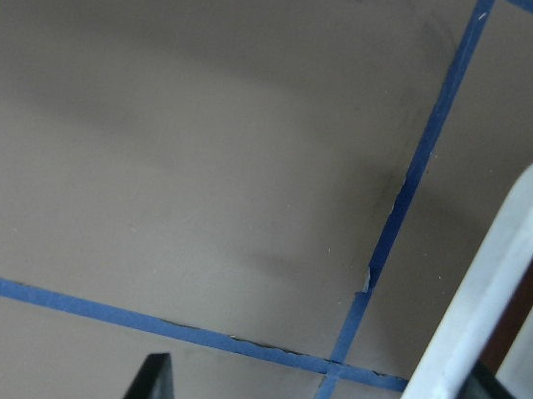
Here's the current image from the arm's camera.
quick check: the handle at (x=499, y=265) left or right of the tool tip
Right, that's it.

